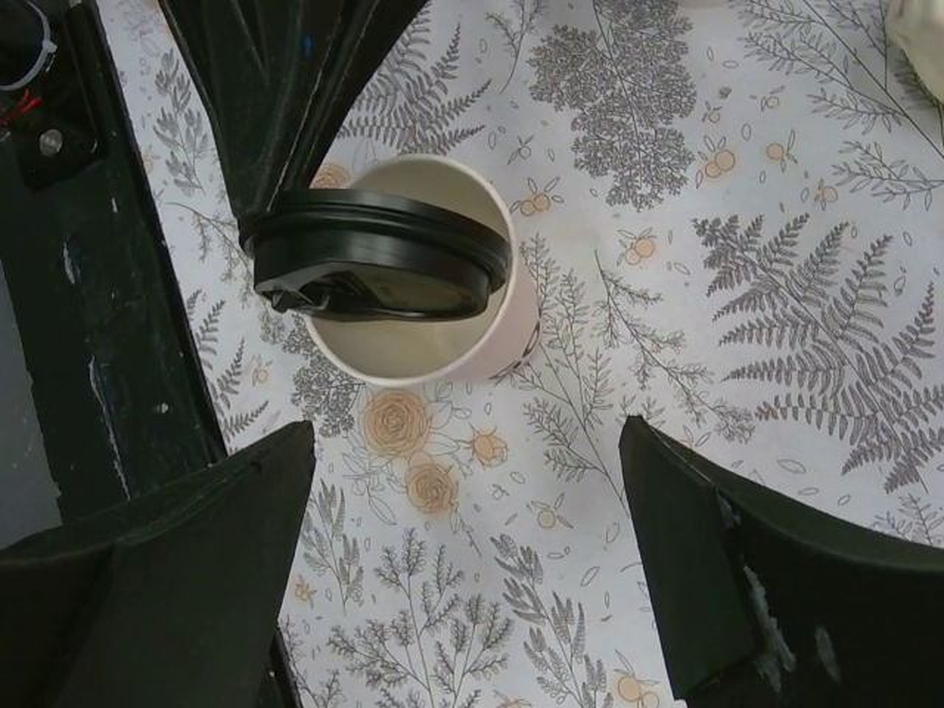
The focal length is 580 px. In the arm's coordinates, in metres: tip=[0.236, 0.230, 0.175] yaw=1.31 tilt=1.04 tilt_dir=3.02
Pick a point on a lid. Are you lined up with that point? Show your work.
Lid: at (376, 258)
Spot straight below the gripper: (544, 441)
Error right in the picture ≈ -0.024 m
Error up in the picture ≈ 0.048 m
Picture right, in the arm's axes = (cos(yaw), sin(yaw)) = (cos(1.31), sin(1.31)) = (0.258, 0.966)
Picture up, in the arm's axes = (-sin(yaw), cos(yaw)) = (-0.966, 0.258)
Move = error right * picture right + error up * picture up = -0.024 * (0.258, 0.966) + 0.048 * (-0.966, 0.258) = (-0.053, -0.011) m
Target = tip + move = (0.236, 0.230) + (-0.053, -0.011) = (0.183, 0.219) m
Distance to move = sqrt((-0.053)^2 + (-0.011)^2) = 0.054 m
Lined up (within 0.02 m)? 0.054 >= 0.02, so no
